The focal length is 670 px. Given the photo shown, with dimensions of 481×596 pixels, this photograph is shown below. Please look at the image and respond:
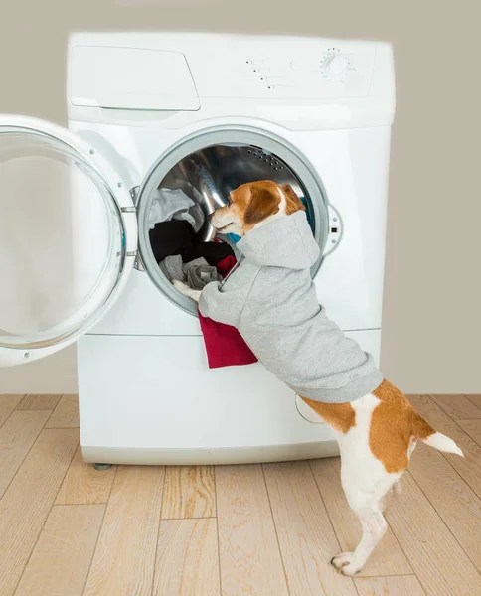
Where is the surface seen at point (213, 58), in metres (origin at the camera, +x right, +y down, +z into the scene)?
(-0.06, -0.56, 1.55)

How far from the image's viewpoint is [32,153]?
1.48 meters

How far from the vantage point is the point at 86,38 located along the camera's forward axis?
1.52 metres

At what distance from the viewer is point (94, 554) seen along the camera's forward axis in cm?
142

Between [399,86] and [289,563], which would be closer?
[289,563]

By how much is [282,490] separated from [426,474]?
0.41 m

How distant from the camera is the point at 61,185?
4.98ft

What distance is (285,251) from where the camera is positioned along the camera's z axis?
1.41 metres

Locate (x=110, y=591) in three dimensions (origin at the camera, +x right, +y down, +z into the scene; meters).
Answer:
(-0.25, 0.58, 1.30)

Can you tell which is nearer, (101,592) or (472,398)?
(101,592)

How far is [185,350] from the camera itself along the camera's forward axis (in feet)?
5.47

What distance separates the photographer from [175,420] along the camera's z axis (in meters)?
1.72

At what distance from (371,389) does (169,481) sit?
2.14ft

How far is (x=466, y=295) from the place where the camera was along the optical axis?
2.40 meters

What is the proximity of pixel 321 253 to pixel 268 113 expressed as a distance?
359 millimetres

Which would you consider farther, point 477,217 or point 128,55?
point 477,217

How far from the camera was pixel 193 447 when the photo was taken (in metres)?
1.74

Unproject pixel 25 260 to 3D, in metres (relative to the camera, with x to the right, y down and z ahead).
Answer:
(-0.51, -0.09, 1.56)

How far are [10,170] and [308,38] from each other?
0.76m

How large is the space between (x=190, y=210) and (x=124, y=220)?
342 millimetres

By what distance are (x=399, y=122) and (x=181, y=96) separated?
3.26 feet
